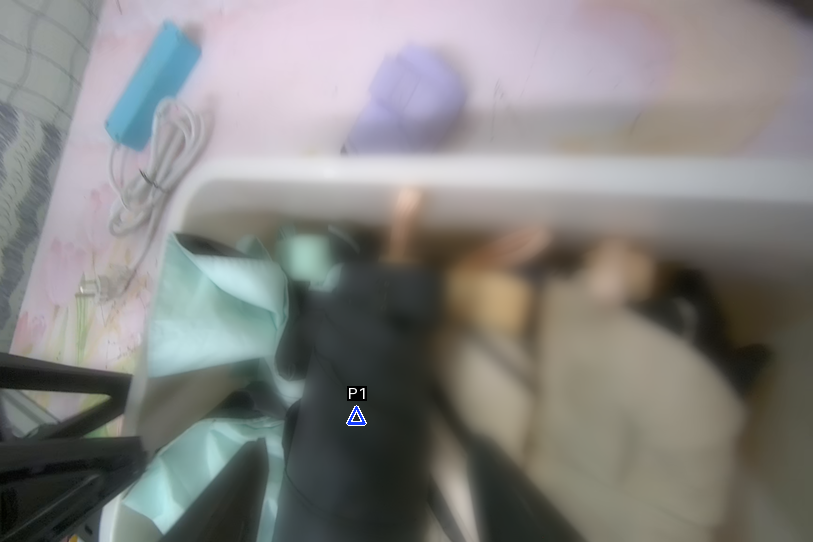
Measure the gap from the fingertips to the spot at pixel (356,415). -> 0.017 metres away.
